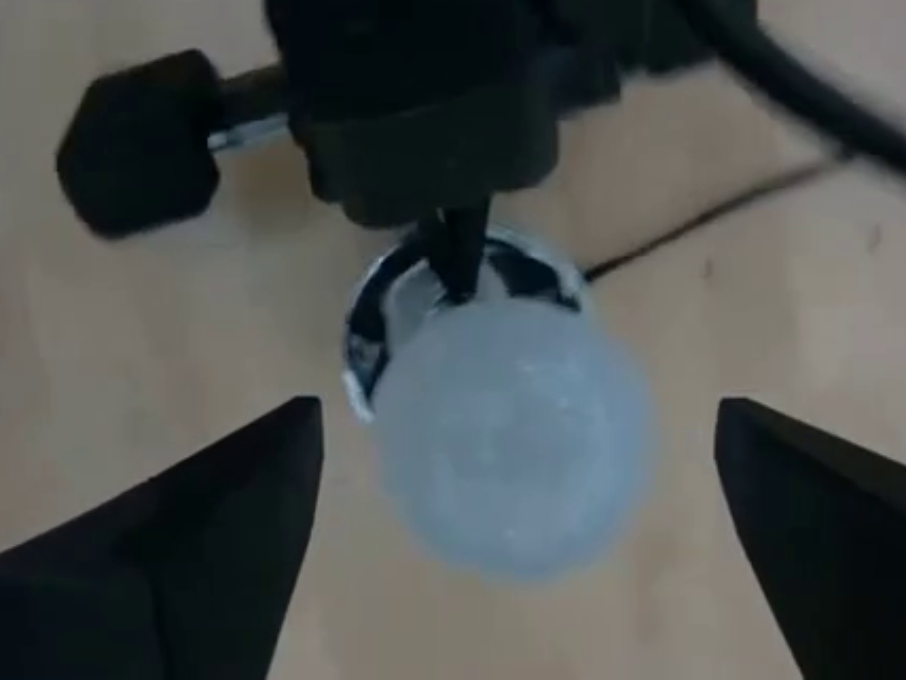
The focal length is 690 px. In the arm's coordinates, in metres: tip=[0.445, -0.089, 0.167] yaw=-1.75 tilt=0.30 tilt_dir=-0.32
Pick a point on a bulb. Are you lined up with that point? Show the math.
Bulb: at (511, 405)
Spot straight below the gripper: (500, 390)
Error right in the picture ≈ 0.003 m
Error up in the picture ≈ -0.003 m
Picture right, in the arm's axes = (cos(yaw), sin(yaw)) = (cos(-1.75), sin(-1.75)) = (-0.178, -0.984)
Picture up, in the arm's axes = (-sin(yaw), cos(yaw)) = (0.984, -0.178)
Move = error right × picture right + error up × picture up = 0.003 × (-0.178, -0.984) + (-0.003) × (0.984, -0.178) = (-0.003, -0.002) m
Target = tip + move = (0.445, -0.089) + (-0.003, -0.002) = (0.442, -0.091) m
Distance to move = √((-0.003)² + (-0.002)²) = 0.004 m
Lined up (within 0.02 m)? 0.004 < 0.02, so yes
